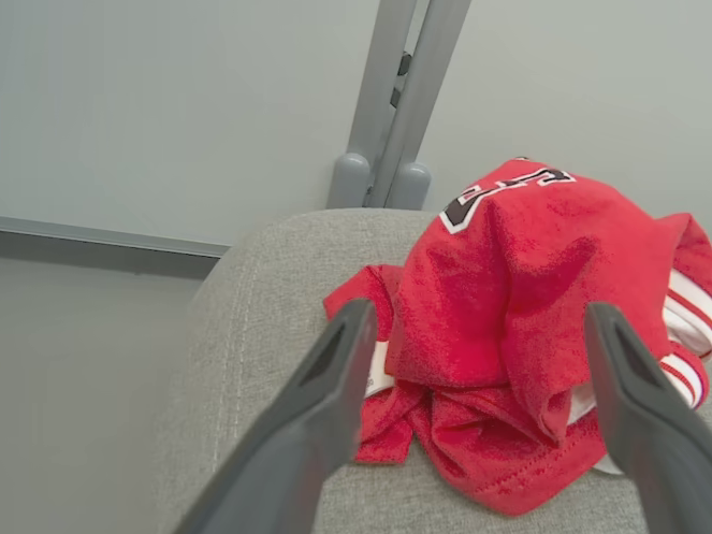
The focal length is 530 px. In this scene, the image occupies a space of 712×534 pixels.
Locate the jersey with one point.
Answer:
(524,317)

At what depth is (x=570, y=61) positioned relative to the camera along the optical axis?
55.7 centimetres

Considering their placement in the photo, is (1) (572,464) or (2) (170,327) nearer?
(1) (572,464)

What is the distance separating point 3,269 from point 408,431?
0.689 meters

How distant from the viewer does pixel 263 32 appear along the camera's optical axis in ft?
1.786

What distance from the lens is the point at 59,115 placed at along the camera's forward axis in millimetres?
588

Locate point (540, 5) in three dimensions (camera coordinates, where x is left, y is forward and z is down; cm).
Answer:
(-18.6, 52.4, -26.6)

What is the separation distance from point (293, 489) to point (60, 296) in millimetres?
724

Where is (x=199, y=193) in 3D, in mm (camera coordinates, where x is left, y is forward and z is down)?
(173, 649, -82)

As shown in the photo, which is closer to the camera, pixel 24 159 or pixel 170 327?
pixel 24 159

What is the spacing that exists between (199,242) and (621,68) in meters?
0.536

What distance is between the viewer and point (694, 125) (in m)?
0.595

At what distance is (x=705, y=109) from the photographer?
0.580 m

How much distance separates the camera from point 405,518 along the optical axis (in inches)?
7.65

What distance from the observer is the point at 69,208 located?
25.76 inches

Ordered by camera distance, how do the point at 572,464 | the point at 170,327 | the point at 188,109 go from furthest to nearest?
the point at 170,327 > the point at 188,109 > the point at 572,464

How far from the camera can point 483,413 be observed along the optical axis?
0.188 metres

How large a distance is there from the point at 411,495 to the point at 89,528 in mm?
429
